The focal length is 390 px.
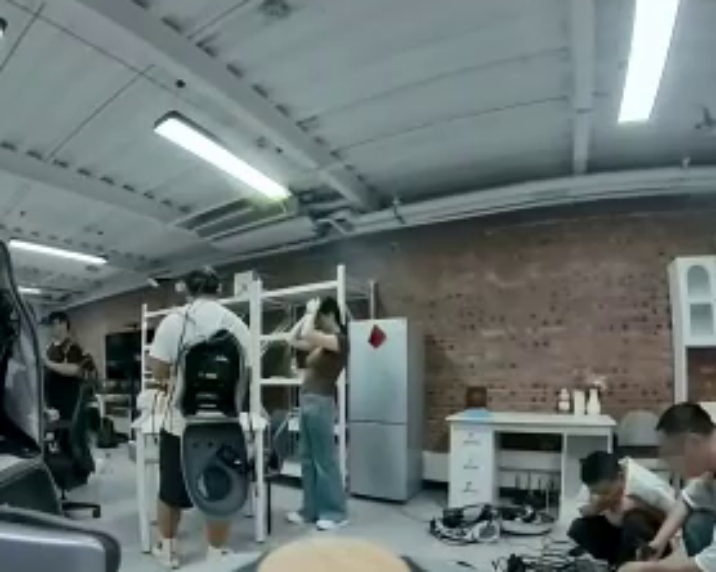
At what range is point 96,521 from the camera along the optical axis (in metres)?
2.076

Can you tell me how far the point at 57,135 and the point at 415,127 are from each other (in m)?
2.746

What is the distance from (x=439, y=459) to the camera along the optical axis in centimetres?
322.7

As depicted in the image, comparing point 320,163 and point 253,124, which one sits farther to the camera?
point 320,163

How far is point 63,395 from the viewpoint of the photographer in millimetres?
2283

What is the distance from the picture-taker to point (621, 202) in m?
3.065

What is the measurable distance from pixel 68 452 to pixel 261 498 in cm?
138.9

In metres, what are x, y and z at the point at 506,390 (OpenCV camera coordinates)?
(1.278, 0.859, 3.131)

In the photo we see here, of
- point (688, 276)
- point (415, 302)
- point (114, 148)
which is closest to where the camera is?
point (688, 276)

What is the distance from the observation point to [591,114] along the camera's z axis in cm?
233.3

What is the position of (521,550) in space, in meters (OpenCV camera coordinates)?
(0.973, 1.479, 1.817)

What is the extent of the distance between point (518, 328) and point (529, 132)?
1.580 meters

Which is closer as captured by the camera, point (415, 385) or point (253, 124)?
point (253, 124)

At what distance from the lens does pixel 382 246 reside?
3.977 meters

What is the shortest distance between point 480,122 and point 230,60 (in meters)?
1.748

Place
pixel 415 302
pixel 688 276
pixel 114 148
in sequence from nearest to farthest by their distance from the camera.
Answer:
pixel 688 276
pixel 114 148
pixel 415 302

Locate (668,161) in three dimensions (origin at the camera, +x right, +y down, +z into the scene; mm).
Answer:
(2631, -1178, 2886)

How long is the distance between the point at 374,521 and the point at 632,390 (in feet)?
7.495

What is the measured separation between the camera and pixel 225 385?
176.5 centimetres

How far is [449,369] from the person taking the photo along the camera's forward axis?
3396 mm

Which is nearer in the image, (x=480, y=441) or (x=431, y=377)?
(x=480, y=441)

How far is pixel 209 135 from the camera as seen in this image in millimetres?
2368

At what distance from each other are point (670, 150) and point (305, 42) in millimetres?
2913
